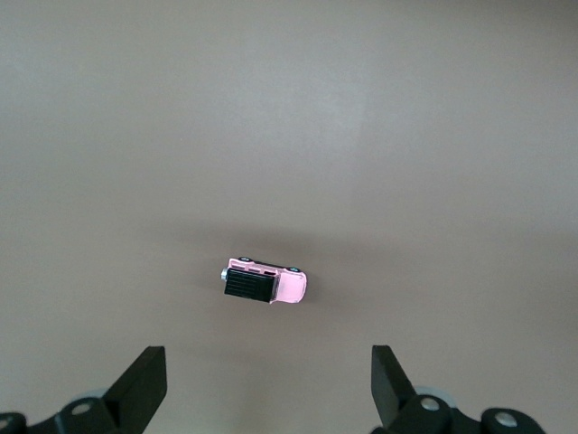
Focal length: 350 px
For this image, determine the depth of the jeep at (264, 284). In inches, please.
20.6 inches
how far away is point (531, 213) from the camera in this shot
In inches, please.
21.4 inches
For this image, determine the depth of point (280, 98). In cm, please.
52.9 centimetres
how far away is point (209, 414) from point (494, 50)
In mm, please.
753 millimetres
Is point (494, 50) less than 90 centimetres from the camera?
Yes
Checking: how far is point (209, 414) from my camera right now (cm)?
62.4 centimetres
